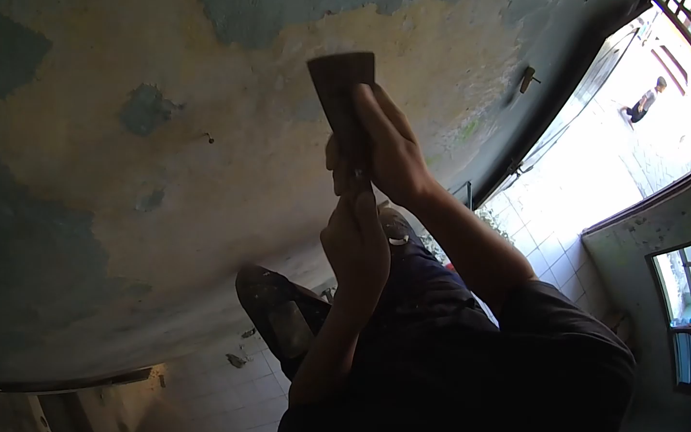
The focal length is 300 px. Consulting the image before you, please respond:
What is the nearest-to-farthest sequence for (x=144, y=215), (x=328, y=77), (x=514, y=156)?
(x=328, y=77) → (x=144, y=215) → (x=514, y=156)

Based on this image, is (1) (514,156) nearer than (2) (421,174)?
No

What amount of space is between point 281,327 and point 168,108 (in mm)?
494

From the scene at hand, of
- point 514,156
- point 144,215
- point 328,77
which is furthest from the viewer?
point 514,156

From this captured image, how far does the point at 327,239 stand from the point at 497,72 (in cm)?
48.4

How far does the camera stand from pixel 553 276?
1884 millimetres

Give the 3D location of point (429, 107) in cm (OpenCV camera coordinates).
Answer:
(15.1, -18.8, 48.6)

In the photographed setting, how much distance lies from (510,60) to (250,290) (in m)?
0.77

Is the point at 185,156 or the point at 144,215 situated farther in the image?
the point at 144,215

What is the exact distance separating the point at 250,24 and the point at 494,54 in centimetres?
44.5

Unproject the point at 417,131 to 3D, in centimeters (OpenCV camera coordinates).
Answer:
(14.0, -15.9, 54.1)

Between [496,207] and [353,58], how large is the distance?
2235 millimetres

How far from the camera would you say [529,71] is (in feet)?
1.85

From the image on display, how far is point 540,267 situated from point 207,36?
245.5 centimetres

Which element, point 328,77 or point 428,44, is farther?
point 428,44

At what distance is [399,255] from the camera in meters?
0.66

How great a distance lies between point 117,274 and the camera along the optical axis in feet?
1.34

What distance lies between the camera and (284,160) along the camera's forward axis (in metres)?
0.41

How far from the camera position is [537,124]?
1.14 m

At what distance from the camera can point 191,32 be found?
16.8 centimetres

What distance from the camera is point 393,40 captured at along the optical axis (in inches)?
11.55

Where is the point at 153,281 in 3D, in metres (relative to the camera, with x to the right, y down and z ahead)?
(-0.407, 0.153, 0.533)

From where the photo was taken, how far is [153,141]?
237 millimetres
